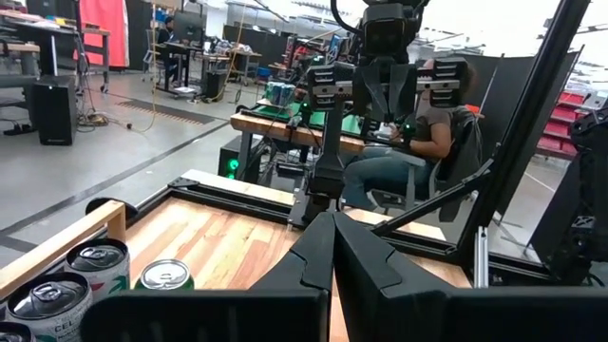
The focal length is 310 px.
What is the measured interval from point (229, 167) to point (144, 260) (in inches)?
69.01

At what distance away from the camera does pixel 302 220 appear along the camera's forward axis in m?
0.736

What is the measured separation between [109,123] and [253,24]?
8.743 ft

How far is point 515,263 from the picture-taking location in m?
0.746

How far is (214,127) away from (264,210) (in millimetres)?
3821

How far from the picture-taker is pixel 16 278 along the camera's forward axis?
25.9 centimetres

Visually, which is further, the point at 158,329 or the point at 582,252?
the point at 582,252

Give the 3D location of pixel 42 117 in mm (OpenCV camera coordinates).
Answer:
(-2449, -521, 2827)

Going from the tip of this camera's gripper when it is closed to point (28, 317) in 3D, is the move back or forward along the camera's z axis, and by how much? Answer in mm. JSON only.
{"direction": "forward", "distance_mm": 129}

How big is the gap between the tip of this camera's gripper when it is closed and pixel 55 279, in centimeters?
30.0

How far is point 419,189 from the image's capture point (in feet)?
6.170

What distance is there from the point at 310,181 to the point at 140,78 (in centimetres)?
613.4

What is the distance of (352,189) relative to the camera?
188.0 cm

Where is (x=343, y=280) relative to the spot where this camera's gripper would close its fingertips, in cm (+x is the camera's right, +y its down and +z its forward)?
(0.0, 1.1, -2.4)

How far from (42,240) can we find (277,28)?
14.191 ft

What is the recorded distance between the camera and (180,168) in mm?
2946

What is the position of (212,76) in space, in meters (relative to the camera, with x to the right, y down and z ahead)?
(-1.555, -1.612, 5.101)

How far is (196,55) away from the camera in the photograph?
504.7 cm

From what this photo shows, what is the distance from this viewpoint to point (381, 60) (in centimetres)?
36.9

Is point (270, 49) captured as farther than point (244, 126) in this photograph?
Yes

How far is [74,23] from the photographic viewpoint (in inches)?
145.67

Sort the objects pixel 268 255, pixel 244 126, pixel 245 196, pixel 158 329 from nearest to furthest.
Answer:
pixel 158 329 → pixel 268 255 → pixel 245 196 → pixel 244 126

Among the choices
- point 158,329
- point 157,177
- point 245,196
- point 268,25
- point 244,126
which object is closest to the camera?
point 158,329

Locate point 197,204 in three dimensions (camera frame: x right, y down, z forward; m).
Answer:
(-0.269, 0.077, 0.760)

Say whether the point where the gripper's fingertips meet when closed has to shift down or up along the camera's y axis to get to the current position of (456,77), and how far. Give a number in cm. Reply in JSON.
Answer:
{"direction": "up", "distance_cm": 13.1}

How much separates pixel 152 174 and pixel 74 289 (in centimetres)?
273.0

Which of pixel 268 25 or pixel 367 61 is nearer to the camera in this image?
pixel 367 61
